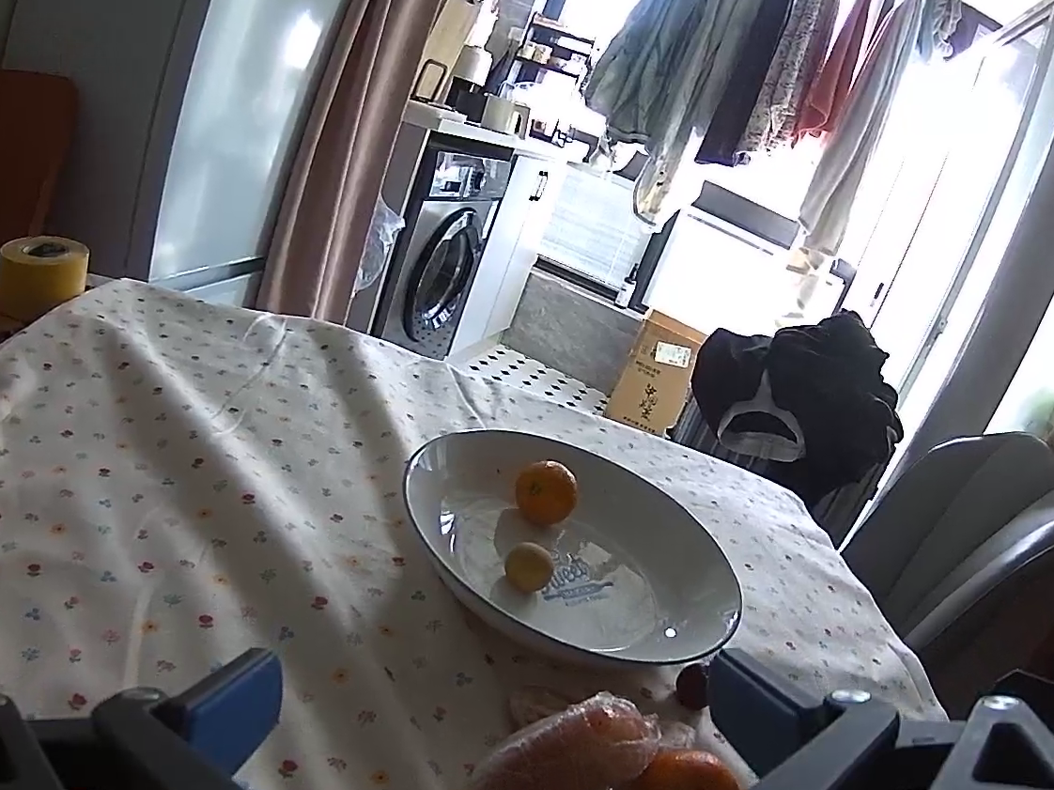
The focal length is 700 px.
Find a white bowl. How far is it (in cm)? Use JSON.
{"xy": [645, 585], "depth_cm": 42.3}
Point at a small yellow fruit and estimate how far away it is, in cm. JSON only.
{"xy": [531, 565], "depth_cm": 37.2}
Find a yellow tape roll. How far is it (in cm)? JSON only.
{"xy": [45, 271], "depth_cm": 44.0}
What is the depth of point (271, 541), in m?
0.331
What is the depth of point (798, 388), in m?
1.253
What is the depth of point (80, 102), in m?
0.844
